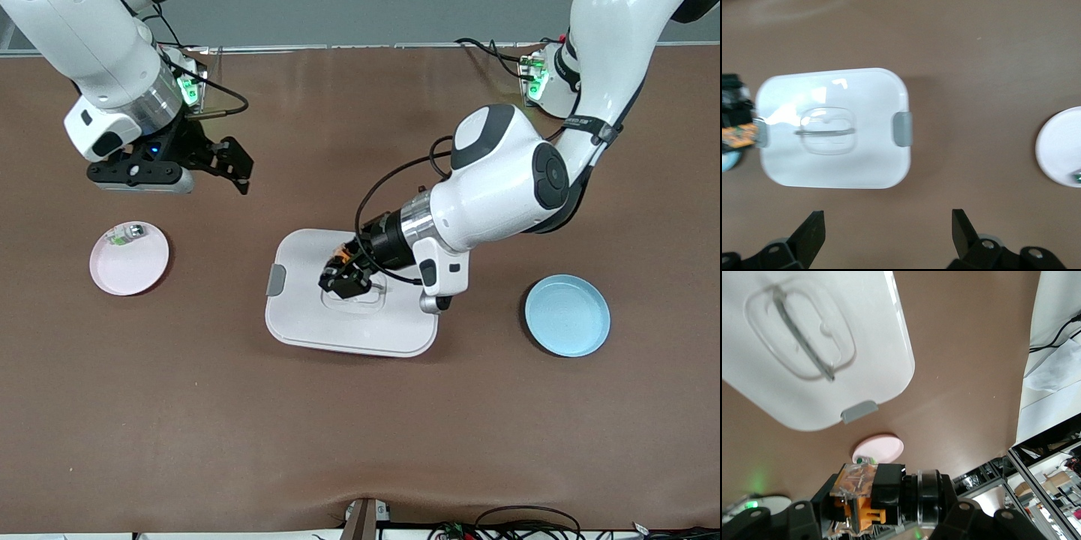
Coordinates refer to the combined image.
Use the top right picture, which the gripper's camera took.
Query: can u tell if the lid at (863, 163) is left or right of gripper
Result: left
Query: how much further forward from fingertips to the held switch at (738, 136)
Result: approximately 0.195 metres
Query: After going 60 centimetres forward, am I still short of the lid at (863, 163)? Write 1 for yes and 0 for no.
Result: 0
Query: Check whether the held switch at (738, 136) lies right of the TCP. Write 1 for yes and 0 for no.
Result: 0
